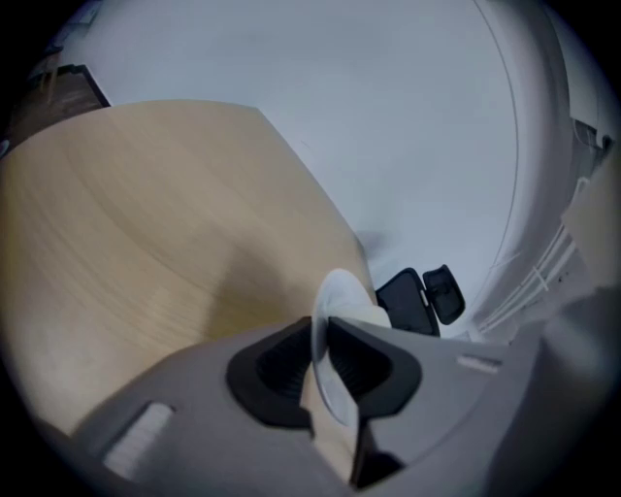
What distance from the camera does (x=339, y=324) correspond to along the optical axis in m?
0.09
